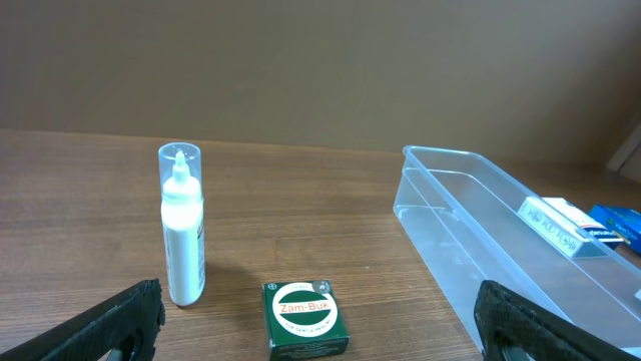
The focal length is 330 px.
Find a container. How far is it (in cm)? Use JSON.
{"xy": [453, 235], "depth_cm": 33.8}
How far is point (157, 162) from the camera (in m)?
0.490
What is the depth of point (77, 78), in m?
0.485
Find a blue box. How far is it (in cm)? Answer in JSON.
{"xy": [619, 219], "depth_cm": 54.1}
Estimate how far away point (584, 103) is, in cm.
75.2
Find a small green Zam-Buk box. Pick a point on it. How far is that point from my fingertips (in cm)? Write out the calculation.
Where the fingertips would meet: at (318, 296), depth ≈ 9.5 cm
Small green Zam-Buk box: at (307, 335), depth ≈ 25.6 cm
Ahead = object depth - fingertip depth = 25.6 - 9.5 = 16.1 cm
Right of the fingertips ≈ -1.0 cm
Down from the fingertips ≈ 8.8 cm
Total distance = √(ahead² + right² + down²) = √(16.1² + (-1.0)² + 8.8²) = 18.4 cm
